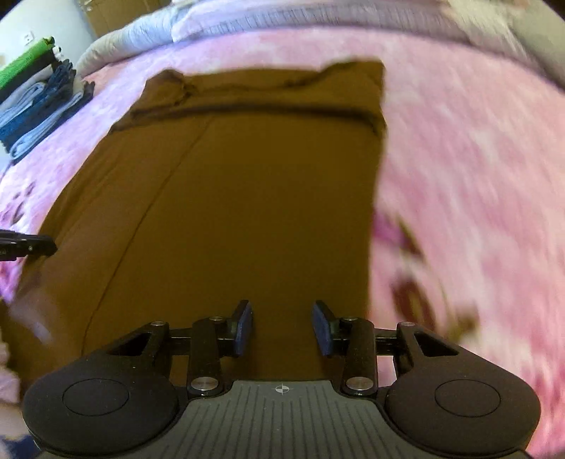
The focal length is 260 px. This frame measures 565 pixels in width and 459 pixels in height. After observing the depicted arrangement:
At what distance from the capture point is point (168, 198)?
0.715ft

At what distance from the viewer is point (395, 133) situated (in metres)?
0.238

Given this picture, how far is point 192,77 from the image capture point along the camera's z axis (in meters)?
0.373

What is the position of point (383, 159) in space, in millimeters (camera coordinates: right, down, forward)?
(88, -75, 217)

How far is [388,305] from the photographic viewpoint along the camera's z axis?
0.153m

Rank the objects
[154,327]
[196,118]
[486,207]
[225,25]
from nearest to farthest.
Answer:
[154,327]
[486,207]
[196,118]
[225,25]

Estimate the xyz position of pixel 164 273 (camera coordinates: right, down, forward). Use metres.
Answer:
(-0.090, 0.023, 0.180)

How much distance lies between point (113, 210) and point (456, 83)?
53.1cm

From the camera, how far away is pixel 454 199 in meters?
0.188

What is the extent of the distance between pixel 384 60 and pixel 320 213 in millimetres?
384

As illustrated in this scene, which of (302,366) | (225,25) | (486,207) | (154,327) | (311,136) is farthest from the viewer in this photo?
(225,25)

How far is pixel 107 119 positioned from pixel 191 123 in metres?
0.284

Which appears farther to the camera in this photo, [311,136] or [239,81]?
[239,81]

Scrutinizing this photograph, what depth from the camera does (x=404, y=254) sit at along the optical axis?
0.551 feet

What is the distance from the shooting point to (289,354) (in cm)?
14.3

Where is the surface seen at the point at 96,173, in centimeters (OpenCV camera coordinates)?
(-24.2, -8.8, 26.5)

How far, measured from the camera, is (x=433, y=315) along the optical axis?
14.4 centimetres

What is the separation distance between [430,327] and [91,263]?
274 mm

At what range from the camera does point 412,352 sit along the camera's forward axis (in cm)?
6.8

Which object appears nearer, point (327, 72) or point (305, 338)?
point (305, 338)

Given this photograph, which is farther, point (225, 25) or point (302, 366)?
point (225, 25)

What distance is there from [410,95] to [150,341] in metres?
0.401

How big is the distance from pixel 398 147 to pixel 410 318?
0.536 ft
